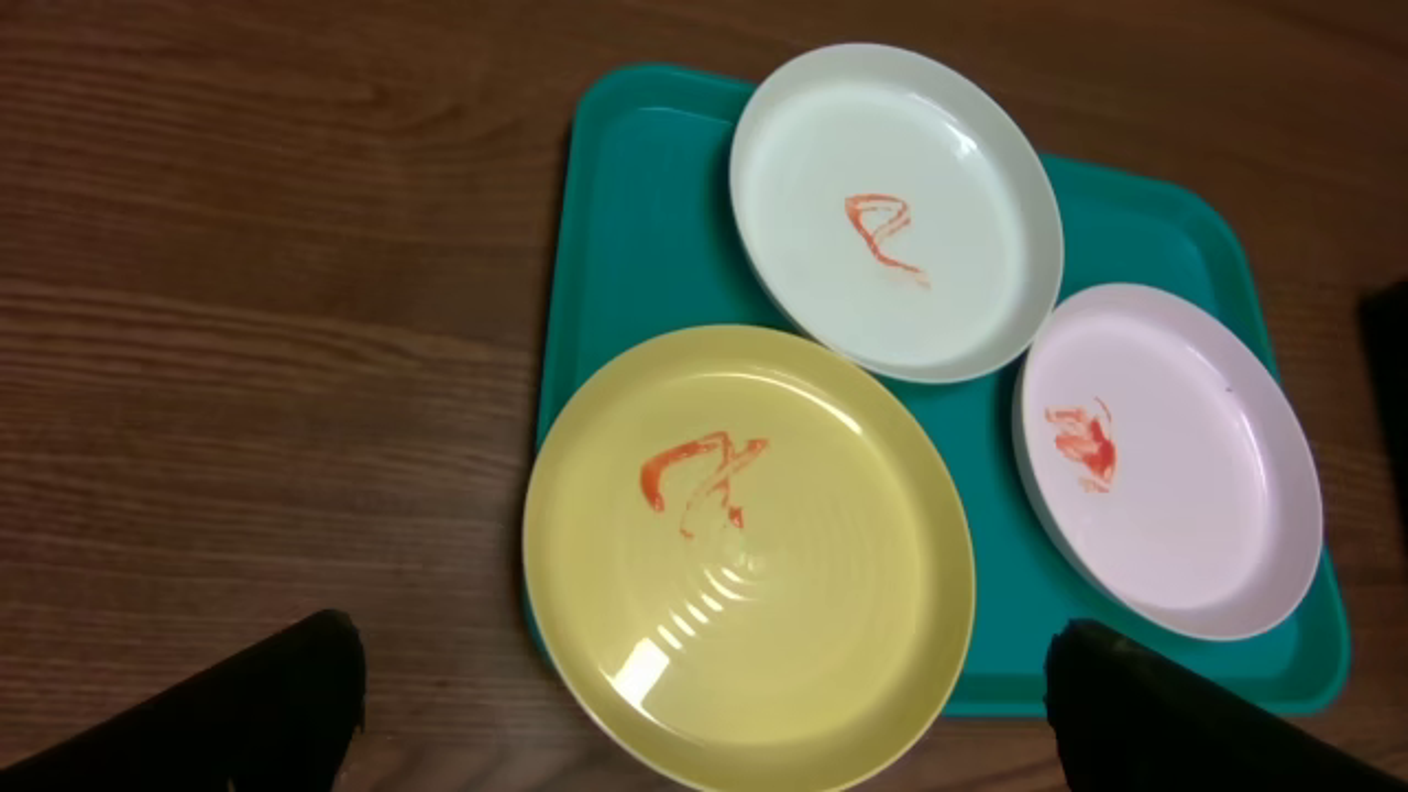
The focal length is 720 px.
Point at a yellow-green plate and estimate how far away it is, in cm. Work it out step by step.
Position in the image: (751, 551)
Opposite edges: (524, 558), (971, 558)
Span in pixels = 971 - 524 = 447 px
True span ≈ 18.2 cm
Distance from the camera = focal length * true span / span in pixels = 720 * 18.2 / 447 = 29.3 cm
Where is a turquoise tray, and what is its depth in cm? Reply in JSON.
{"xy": [652, 276], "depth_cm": 33.6}
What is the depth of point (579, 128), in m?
0.338
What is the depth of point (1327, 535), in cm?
40.1
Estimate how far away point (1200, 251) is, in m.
0.446
